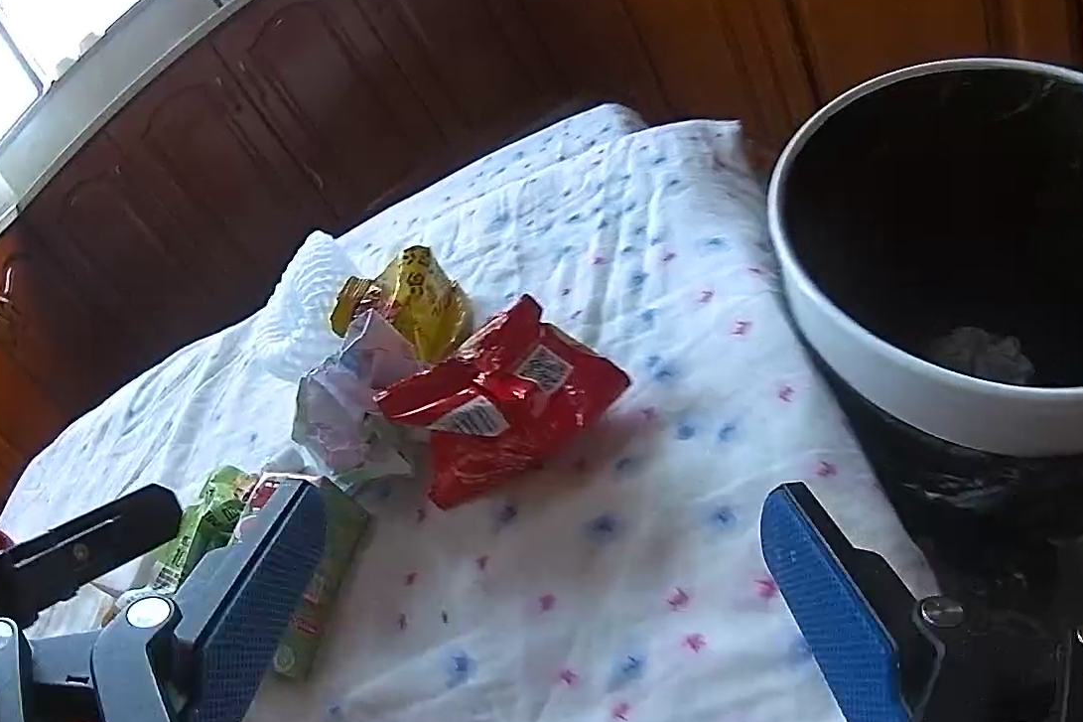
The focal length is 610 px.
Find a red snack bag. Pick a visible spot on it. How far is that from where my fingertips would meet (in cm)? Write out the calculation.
Where the fingertips would meet: at (543, 486), depth ~ 12.9 cm
Red snack bag: at (506, 410), depth ~ 20.2 cm
Forward = object depth - fingertip depth = 20.2 - 12.9 = 7.3 cm
Right of the fingertips ~ -1.2 cm
Down from the fingertips ~ -0.6 cm
Total distance = sqrt(forward**2 + right**2 + down**2) = sqrt(7.3**2 + (-1.2)**2 + (-0.6)**2) = 7.4 cm
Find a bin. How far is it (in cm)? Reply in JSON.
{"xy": [1004, 402], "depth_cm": 12.5}
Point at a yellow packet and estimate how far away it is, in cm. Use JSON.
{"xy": [418, 298], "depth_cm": 27.9}
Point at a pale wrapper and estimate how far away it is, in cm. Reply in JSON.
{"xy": [352, 420], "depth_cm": 22.2}
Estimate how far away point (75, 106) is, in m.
1.54
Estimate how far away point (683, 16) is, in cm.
84.4
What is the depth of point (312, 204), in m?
1.48
